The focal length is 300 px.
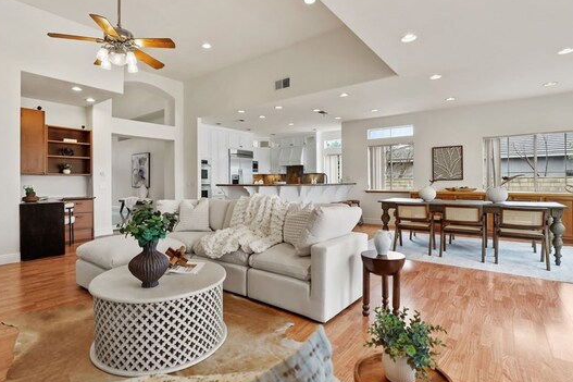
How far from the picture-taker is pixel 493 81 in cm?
485

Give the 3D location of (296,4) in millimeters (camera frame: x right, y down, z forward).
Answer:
(120, -2519, 3965)

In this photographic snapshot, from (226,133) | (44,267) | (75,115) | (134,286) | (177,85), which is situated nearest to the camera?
(134,286)

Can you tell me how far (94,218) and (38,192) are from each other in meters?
1.03

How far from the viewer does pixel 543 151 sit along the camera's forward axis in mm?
6218

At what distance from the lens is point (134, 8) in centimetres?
390

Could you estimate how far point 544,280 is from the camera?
347 cm

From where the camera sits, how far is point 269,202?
329cm

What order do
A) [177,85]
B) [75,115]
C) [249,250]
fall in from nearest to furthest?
[249,250]
[75,115]
[177,85]

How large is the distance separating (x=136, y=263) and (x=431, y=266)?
3.59m

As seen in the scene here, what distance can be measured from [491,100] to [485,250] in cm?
344

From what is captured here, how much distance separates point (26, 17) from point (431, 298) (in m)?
6.15

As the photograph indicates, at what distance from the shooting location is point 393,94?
17.7 ft

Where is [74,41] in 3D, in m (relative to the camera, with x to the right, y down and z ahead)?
(-3.23, -2.27, 4.25)

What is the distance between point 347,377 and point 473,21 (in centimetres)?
330

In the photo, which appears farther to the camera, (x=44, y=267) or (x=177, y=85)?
(x=177, y=85)

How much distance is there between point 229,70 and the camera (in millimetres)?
6042

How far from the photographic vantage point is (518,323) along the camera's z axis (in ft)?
8.03

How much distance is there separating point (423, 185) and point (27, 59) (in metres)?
7.73

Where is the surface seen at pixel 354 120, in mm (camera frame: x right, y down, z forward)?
(1746, -1846, 7806)

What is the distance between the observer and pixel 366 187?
787 cm

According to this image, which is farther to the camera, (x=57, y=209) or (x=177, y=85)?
(x=177, y=85)
